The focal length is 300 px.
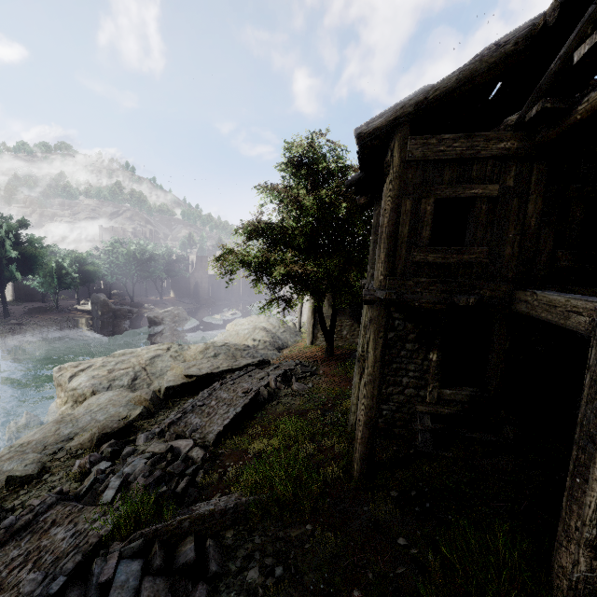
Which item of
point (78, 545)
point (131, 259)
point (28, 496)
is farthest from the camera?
point (131, 259)

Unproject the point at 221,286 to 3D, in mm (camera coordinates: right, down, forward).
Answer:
(-20077, -3042, 77875)

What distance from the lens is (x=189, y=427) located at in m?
9.69

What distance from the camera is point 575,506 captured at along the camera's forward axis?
344 centimetres

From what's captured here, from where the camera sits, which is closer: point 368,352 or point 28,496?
point 368,352

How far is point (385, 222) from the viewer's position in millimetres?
5988

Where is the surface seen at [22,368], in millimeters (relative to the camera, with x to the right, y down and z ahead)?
(-21831, 5578, 23641)

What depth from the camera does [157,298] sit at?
6338 cm

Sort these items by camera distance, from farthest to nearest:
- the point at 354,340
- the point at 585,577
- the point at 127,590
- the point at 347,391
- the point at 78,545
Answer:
1. the point at 354,340
2. the point at 347,391
3. the point at 78,545
4. the point at 127,590
5. the point at 585,577

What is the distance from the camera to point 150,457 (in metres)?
7.76

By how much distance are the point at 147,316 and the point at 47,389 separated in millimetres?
20050

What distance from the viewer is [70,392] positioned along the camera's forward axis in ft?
47.3

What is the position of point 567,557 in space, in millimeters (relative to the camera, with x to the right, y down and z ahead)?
(3129, 3010, 3471)

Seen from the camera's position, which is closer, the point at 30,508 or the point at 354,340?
the point at 30,508

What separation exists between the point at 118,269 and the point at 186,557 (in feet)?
183

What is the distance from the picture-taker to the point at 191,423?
32.4ft

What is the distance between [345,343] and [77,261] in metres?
43.2

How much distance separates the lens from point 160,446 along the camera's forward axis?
8406 mm

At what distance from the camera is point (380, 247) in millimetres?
6098

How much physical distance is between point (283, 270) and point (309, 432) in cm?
708

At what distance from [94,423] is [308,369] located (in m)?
9.79

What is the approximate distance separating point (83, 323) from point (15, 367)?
1613 centimetres

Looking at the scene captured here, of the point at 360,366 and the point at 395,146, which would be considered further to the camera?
the point at 360,366
